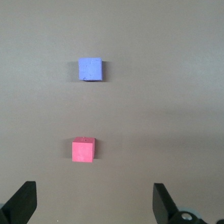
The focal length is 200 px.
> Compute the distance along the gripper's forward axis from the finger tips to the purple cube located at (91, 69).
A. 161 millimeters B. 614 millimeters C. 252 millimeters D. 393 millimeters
D
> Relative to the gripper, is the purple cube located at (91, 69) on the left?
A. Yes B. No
A
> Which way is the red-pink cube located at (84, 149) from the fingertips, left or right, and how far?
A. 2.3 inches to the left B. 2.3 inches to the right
A
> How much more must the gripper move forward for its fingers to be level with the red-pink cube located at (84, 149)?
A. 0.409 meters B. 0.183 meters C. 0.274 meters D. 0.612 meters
A
